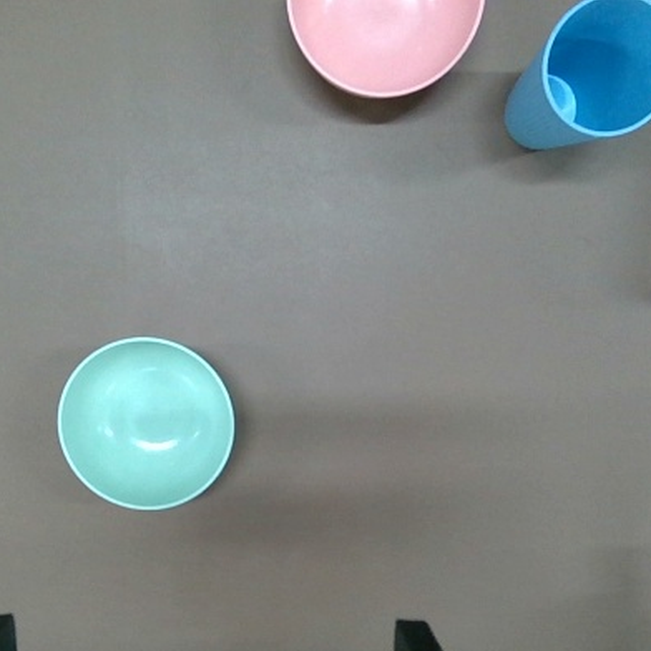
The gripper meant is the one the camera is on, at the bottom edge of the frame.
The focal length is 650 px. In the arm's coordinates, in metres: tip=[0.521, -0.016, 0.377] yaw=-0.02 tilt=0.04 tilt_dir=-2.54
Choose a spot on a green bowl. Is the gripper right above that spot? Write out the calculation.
Green bowl: pixel (143, 412)
Going straight down, the gripper lands at: (252, 406)
Offset right in the picture ≈ -0.090 m
Offset up in the picture ≈ -0.003 m
Picture right, in the arm's axes = (cos(yaw), sin(yaw)) = (cos(-0.02), sin(-0.02)) = (1.000, -0.020)
Picture up, in the arm's axes = (-sin(yaw), cos(yaw)) = (0.020, 1.000)
Move = offset right * picture right + offset up * picture up = -0.090 * (1.000, -0.020) + (-0.003) * (0.020, 1.000) = (-0.090, -0.001) m
Goal = tip + move = (0.521, -0.016) + (-0.090, -0.001) = (0.431, -0.017) m
Length of the move = sqrt((-0.090)^2 + (-0.001)^2) = 0.090 m
Lined up (within 0.02 m)? 0.090 >= 0.02, so no
